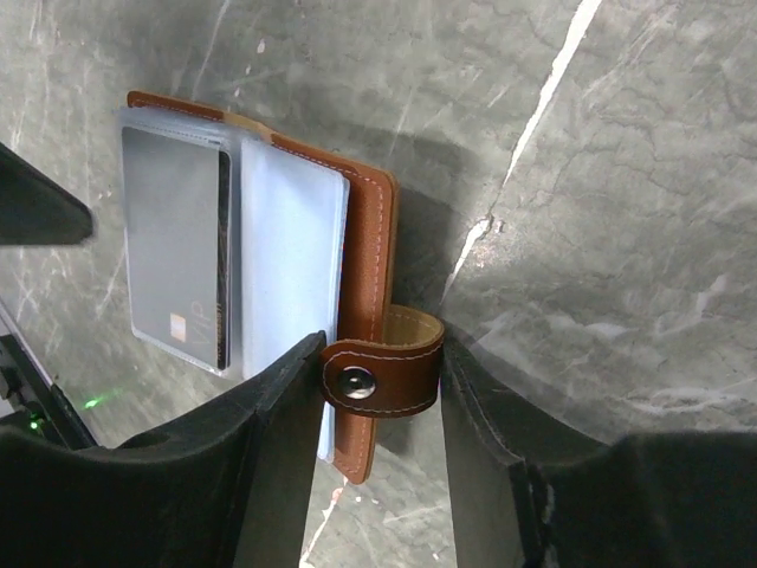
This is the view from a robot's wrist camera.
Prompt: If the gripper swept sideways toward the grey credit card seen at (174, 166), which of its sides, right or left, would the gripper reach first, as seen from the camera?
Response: Right

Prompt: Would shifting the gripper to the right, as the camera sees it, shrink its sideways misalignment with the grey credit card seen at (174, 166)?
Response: No

